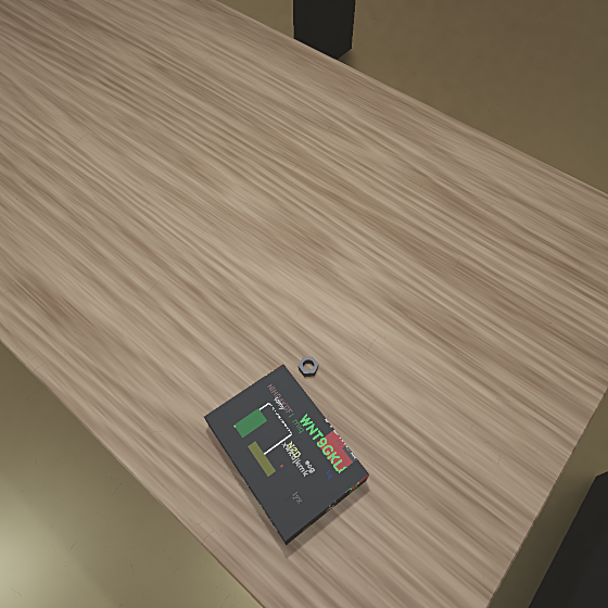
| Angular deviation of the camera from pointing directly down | 31 degrees |
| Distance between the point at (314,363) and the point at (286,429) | 86 millimetres |
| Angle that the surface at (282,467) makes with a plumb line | 90 degrees |
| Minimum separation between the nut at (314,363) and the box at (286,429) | 16 millimetres |
